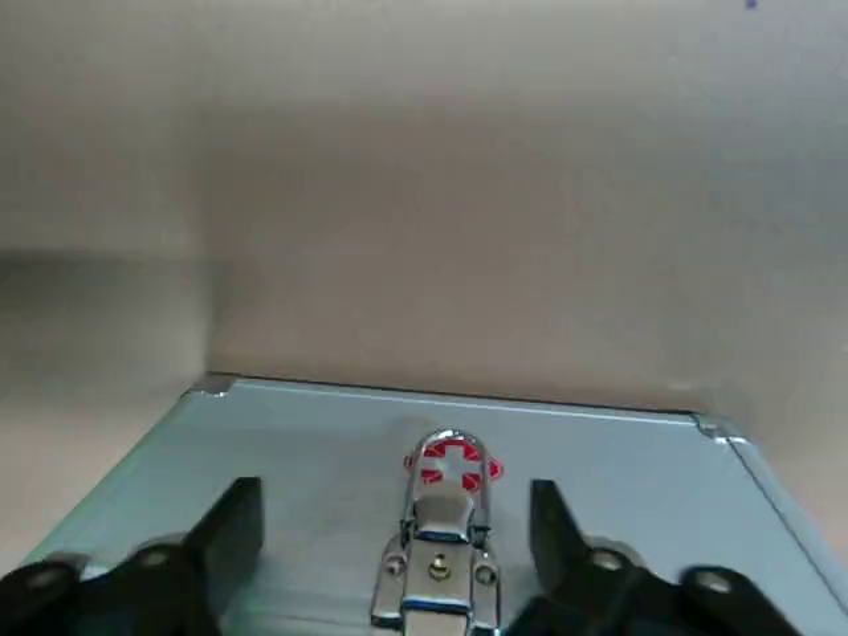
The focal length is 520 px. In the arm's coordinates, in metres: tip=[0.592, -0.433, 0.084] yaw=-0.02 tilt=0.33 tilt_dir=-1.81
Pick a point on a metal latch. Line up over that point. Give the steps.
Metal latch: at (440, 575)
Spot straight below the gripper: (425, 357)
Offset right in the picture ~ 0.014 m
Offset up in the picture ~ -0.008 m
Picture right, in the arm's axes = (cos(yaw), sin(yaw)) = (cos(-0.02), sin(-0.02)) = (1.000, -0.020)
Picture up, in the arm's axes = (-sin(yaw), cos(yaw)) = (0.020, 1.000)
Move = offset right * picture right + offset up * picture up = 0.014 * (1.000, -0.020) + (-0.008) * (0.020, 1.000) = (0.014, -0.008) m
New position = tip + move = (0.592, -0.433) + (0.014, -0.008) = (0.606, -0.441) m
Length of the move = sqrt(0.014**2 + (-0.008)**2) = 0.016 m
Lined up to begin with (within 0.02 m)? 0.016 < 0.02, so yes
